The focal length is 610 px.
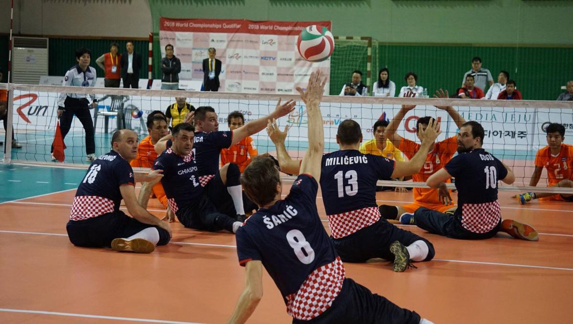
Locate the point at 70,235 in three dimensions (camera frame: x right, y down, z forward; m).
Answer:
(-2.16, 0.73, 6.07)

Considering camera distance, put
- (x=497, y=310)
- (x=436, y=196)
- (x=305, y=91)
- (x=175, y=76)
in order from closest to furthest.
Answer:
(x=305, y=91), (x=497, y=310), (x=436, y=196), (x=175, y=76)

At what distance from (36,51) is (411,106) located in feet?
70.5

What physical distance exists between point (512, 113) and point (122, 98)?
398 inches

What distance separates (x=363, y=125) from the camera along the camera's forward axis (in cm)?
1526

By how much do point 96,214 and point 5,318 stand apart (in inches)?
76.0

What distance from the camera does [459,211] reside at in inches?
266

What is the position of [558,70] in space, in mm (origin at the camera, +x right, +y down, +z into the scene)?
(9895, -3319, 22141)

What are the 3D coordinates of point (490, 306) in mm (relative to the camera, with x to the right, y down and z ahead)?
(1498, 1062, 4465)

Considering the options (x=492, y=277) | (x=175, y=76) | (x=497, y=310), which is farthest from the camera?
(x=175, y=76)

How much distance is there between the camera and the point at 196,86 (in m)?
22.0

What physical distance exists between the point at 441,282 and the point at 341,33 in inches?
746

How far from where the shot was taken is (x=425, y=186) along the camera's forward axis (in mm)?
7762

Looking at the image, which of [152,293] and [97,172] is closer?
[152,293]

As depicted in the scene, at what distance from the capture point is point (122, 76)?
18.7 m

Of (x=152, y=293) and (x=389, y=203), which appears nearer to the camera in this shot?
(x=152, y=293)

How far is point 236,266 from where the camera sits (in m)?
5.53

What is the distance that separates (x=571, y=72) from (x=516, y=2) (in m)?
3.23

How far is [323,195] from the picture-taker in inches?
217

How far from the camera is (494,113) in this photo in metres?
15.2

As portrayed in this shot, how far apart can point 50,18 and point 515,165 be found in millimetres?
20299

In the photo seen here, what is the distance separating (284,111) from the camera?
4828 mm
